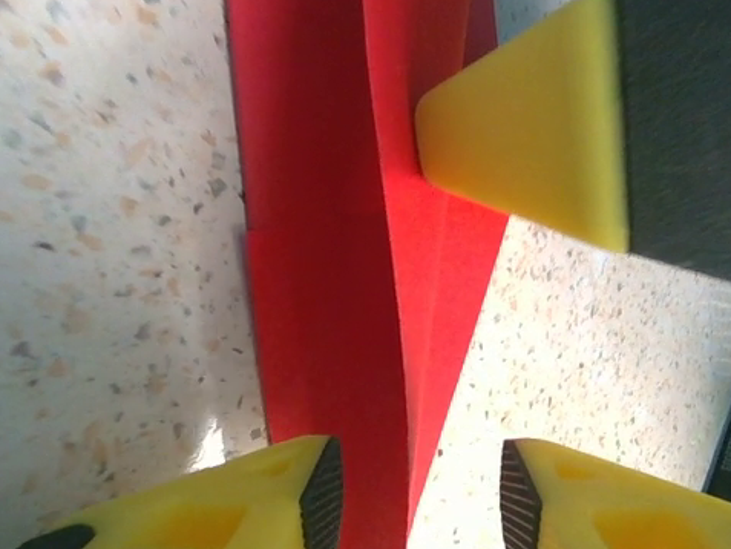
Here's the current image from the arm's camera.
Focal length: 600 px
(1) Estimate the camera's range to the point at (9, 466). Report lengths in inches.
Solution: 3.2 in
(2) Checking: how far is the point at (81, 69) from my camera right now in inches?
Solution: 3.5 in
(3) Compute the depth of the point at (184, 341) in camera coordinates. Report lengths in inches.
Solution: 3.9 in
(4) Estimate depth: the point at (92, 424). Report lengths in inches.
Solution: 3.5 in
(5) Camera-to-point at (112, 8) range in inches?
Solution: 3.6 in
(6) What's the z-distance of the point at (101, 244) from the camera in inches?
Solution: 3.6 in
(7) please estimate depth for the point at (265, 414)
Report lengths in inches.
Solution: 4.4 in
